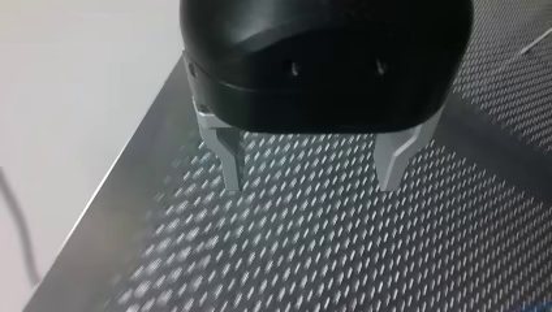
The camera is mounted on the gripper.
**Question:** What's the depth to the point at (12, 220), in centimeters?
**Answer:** I'd say 32.1 centimeters.

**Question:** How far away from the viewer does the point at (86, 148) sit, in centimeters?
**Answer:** Somewhere near 37.2 centimeters.

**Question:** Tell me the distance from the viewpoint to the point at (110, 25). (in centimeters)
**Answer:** That's 44.5 centimeters.

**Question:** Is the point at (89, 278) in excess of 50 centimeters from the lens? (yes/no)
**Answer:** No.

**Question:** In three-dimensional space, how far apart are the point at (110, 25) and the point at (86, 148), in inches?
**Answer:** About 6.3 inches, straight-line.

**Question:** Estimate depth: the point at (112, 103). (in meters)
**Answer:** The depth is 0.403 meters.

